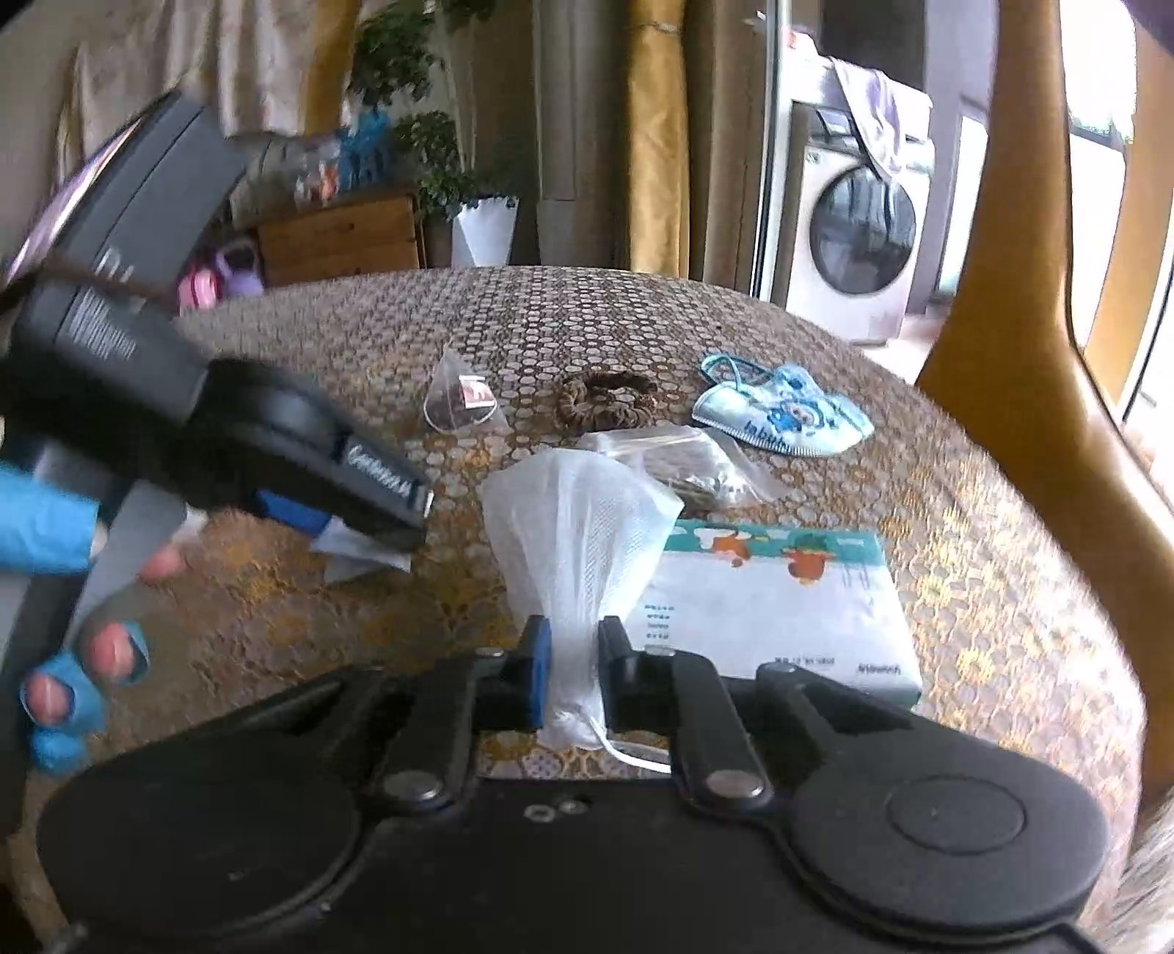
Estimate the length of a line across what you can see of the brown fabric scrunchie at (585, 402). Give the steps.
Actual size: about 5.9 cm
Edge pixels: (556, 401), (654, 401)
Apparent size = 654 - 556 = 98 px
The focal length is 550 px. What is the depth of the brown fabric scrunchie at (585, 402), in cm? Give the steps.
Distance = focal length * actual size / apparent size = 550 * 5.9 / 98 = 33.1 cm
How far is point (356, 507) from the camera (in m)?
0.14
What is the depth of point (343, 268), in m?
1.50
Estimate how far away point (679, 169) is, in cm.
131.9
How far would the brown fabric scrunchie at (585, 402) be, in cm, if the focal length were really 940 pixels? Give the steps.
Distance = focal length * actual size / apparent size = 940 * 5.9 / 98 = 56.6 cm
